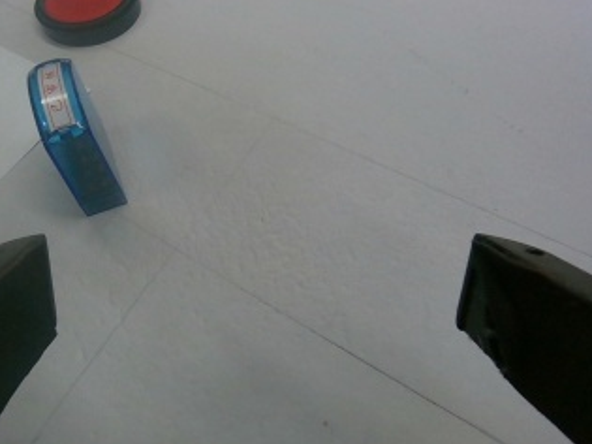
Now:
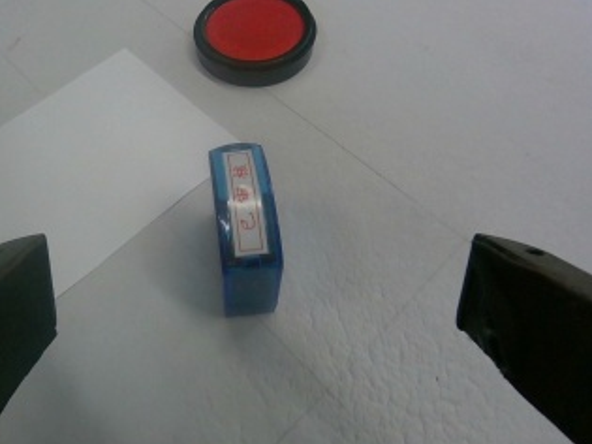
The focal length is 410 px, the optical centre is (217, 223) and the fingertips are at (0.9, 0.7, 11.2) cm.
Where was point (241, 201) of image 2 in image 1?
[50, 93]
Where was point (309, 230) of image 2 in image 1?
[149, 139]
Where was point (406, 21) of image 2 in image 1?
out of view
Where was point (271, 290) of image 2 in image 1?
[107, 173]
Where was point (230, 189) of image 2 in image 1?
[41, 88]
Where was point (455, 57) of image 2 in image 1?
out of view
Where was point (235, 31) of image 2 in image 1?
[70, 1]
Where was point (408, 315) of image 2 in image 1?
[235, 181]
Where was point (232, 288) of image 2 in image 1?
[66, 170]
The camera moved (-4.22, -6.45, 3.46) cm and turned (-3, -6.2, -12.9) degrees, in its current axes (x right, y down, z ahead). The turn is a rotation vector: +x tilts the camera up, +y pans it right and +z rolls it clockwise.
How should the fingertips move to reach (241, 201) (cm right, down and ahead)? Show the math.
Match in image 1: (50, 93)
Lens distortion: small
With the camera's turn undone = (50, 93) rotated by (3, 6.2, 12.9) degrees = (131, 45)
Parallax in y = 45 - 201 = -156 px
Pixels from centre = 45 - 223 = -178 px
Depth = (focal length · move down - pixels from centre · move ahead) / parallax = (410 · (-6.45) - (-178) · 3.46) / (-156) = (-2644.5 - (-615.88)) / (-156) = -2028.62 / (-156) = 13.0 cm
Right of the camera = (x - centre x) · depth / focal length = (241 - 217) · 13.0 / 410 = 0.8 cm
Down from the camera = (y - centre y) · depth / focal length = (201 - 223) · 13.0 / 410 = -0.7 cm
Offset = (right, down, depth) - fingertips = (0.8, -0.7, 13.0) - (0.9, 0.7, 11.2) = (-0.1, -1.4, 1.8) cm
Between the fingers? no
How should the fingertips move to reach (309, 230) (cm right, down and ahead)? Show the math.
Match in image 1: (149, 139)
Lens distortion: small
With the camera's turn undone = (149, 139) rotated by (3, 6.2, 12.9) degrees = (216, 109)
Parallax in y = 109 - 230 = -121 px
Pixels from centre = 109 - 223 = -114 px
Depth = (focal length · move down - pixels from centre · move ahead) / parallax = (410 · (-6.45) - (-114) · 3.46) / (-121) = (-2644.5 - (-394.44)) / (-121) = -2250.06 / (-121) = 18.6 cm
Right of the camera = (x - centre x) · depth / focal length = (309 - 217) · 18.6 / 410 = 4.2 cm
Down from the camera = (y - centre y) · depth / focal length = (230 - 223) · 18.6 / 410 = 0.3 cm
Offset = (right, down, depth) - fingertips = (4.2, 0.3, 18.6) - (0.9, 0.7, 11.2) = (3.3, -0.4, 7.4) cm
Between the fingers? no
